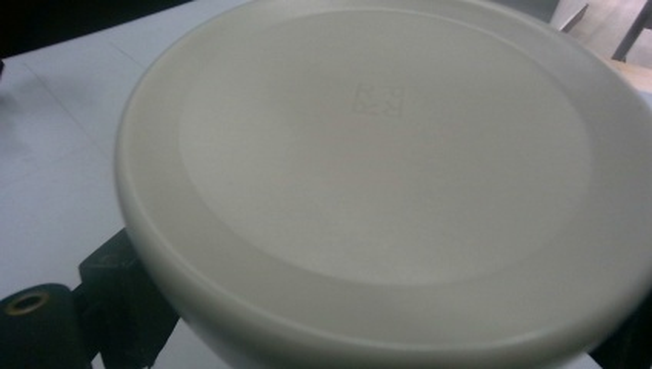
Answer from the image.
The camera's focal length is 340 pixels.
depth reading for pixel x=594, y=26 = 169 centimetres.
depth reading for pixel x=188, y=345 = 18 centimetres.
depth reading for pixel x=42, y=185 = 26 centimetres.
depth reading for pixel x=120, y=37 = 44 centimetres.
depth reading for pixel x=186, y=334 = 18 centimetres.
